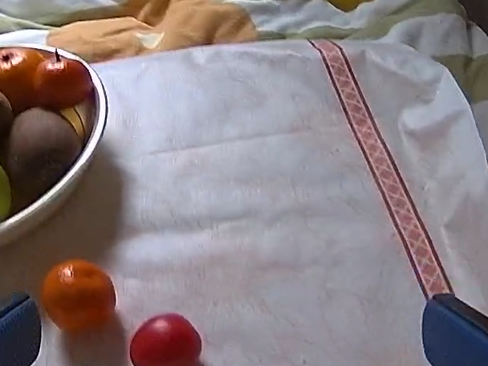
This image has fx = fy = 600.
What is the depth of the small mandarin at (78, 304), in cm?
30.0
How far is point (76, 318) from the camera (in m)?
0.280
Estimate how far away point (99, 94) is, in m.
0.378
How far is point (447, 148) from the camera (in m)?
0.350
